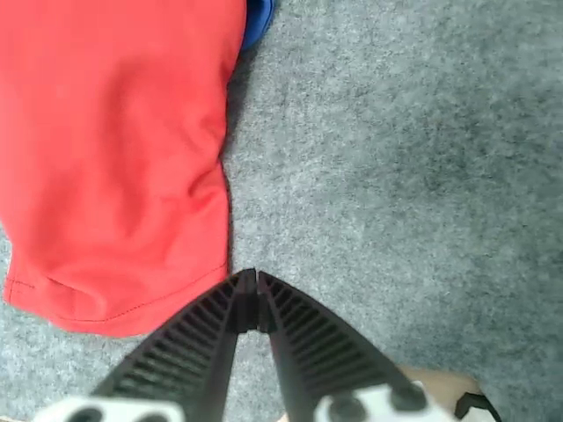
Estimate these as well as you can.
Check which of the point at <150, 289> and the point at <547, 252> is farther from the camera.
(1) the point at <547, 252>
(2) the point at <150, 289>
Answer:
(2)
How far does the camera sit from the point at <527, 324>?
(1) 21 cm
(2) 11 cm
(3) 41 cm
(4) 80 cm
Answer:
(1)
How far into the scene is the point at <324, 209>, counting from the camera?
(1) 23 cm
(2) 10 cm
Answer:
(1)
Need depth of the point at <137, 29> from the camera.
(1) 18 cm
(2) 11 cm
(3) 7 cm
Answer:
(1)
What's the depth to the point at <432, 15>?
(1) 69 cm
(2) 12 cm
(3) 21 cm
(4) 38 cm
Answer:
(3)
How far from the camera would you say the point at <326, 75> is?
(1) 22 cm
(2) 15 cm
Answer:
(1)
